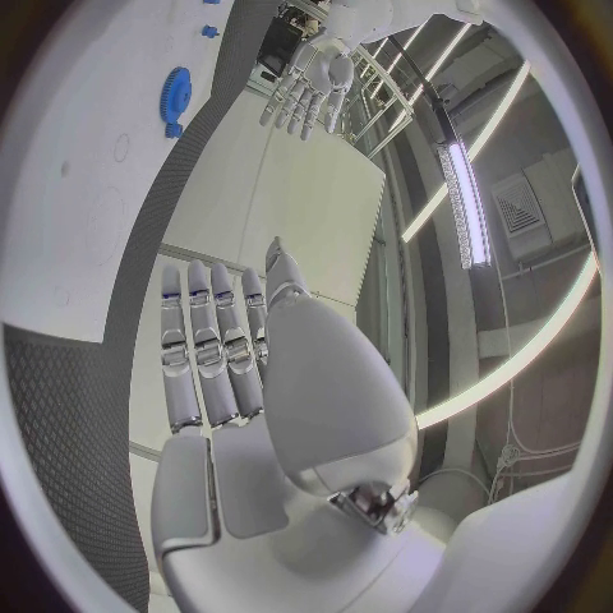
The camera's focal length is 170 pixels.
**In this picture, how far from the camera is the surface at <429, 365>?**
From where the picture was taken, the surface at <429, 365> is about 1754 millimetres away.

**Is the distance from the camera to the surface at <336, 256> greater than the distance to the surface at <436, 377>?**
No

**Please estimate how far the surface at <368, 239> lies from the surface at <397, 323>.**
The real-world distance between the surface at <368, 239> and the surface at <397, 323> is approximately 1161 millimetres.

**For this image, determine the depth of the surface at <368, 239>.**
The z-distance from the camera to the surface at <368, 239> is 1128 millimetres.

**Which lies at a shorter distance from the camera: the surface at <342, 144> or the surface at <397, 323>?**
Of the surface at <342, 144> and the surface at <397, 323>, the camera is closer to the surface at <342, 144>.

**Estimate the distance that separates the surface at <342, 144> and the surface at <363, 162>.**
The surface at <342, 144> and the surface at <363, 162> sit about 176 millimetres from each other.

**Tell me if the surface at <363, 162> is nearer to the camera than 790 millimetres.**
No

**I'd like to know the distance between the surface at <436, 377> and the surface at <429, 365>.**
The actual distance between the surface at <436, 377> and the surface at <429, 365> is close to 144 millimetres.

